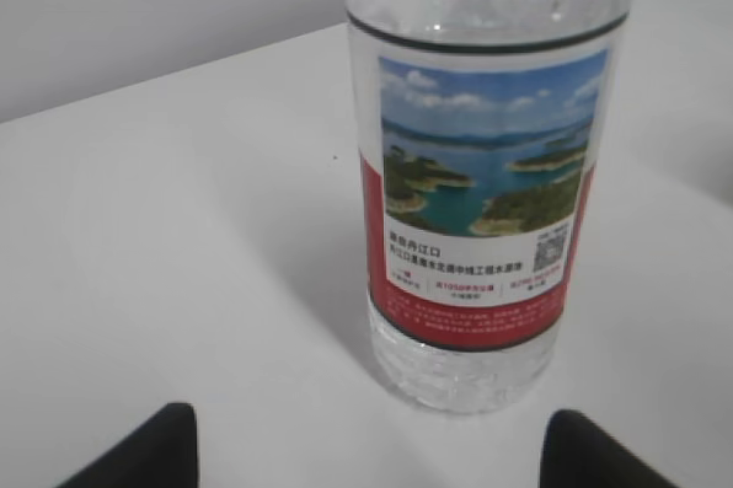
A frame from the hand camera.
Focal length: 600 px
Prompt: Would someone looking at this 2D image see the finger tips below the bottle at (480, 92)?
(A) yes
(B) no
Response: (A) yes

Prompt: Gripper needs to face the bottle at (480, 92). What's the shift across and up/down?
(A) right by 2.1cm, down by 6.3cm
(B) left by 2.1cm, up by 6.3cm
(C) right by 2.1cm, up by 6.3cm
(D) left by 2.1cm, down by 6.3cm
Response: (C) right by 2.1cm, up by 6.3cm

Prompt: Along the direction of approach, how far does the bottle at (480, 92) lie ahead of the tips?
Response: 2.6cm.

